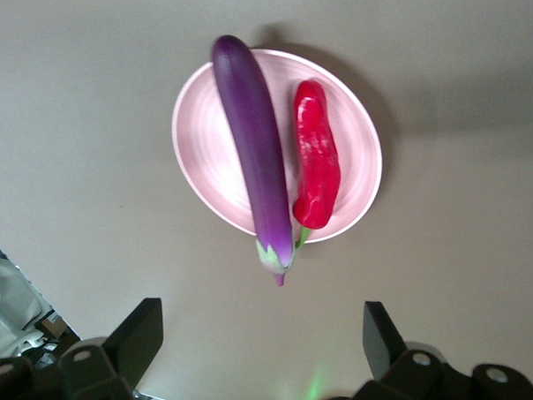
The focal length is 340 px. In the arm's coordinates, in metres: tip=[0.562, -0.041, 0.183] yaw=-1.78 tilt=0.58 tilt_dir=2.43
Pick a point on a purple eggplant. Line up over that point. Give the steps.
Purple eggplant: pixel (240, 79)
Where the gripper would land: (326, 170)
Offset right in the image ≈ -0.060 m
Offset up in the image ≈ 0.075 m
Image right, in the arm's axes = (cos(yaw), sin(yaw)) = (cos(-1.78), sin(-1.78)) = (-0.208, -0.978)
Image up, in the arm's axes = (-sin(yaw), cos(yaw)) = (0.978, -0.208)
Move = offset right * image right + offset up * image up = -0.060 * (-0.208, -0.978) + 0.075 * (0.978, -0.208) = (0.086, 0.043) m
Goal = tip + move = (0.562, -0.041) + (0.086, 0.043) = (0.648, 0.002) m
Length of the move = sqrt(0.086^2 + 0.043^2) = 0.096 m
Lined up before moving (within 0.02 m)? 0.096 >= 0.02, so no
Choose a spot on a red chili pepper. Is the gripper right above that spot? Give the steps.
Red chili pepper: pixel (320, 175)
Where the gripper would land: (326, 170)
Offset right in the image ≈ -0.004 m
Offset up in the image ≈ -0.005 m
Image right, in the arm's axes = (cos(yaw), sin(yaw)) = (cos(-1.78), sin(-1.78)) = (-0.208, -0.978)
Image up, in the arm's axes = (-sin(yaw), cos(yaw)) = (0.978, -0.208)
Move = offset right * image right + offset up * image up = -0.004 * (-0.208, -0.978) + (-0.005) * (0.978, -0.208) = (-0.004, 0.005) m
Goal = tip + move = (0.562, -0.041) + (-0.004, 0.005) = (0.558, -0.036) m
Length of the move = sqrt((-0.004)^2 + 0.005^2) = 0.006 m
Lined up (within 0.02 m)? 0.006 < 0.02, so yes
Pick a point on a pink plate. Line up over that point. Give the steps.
Pink plate: pixel (205, 147)
Where the gripper would land: (326, 170)
Offset right in the image ≈ -0.130 m
Offset up in the image ≈ -0.011 m (as if seen from straight overhead; perspective puts the point's pixel above the landing spot)
Image right, in the arm's axes = (cos(yaw), sin(yaw)) = (cos(-1.78), sin(-1.78)) = (-0.208, -0.978)
Image up, in the arm's axes = (-sin(yaw), cos(yaw)) = (0.978, -0.208)
Move = offset right * image right + offset up * image up = -0.130 * (-0.208, -0.978) + (-0.011) * (0.978, -0.208) = (0.016, 0.129) m
Goal = tip + move = (0.562, -0.041) + (0.016, 0.129) = (0.578, 0.088) m
Length of the move = sqrt(0.016^2 + 0.129^2) = 0.130 m
Lined up before moving (within 0.02 m)? 0.130 >= 0.02, so no
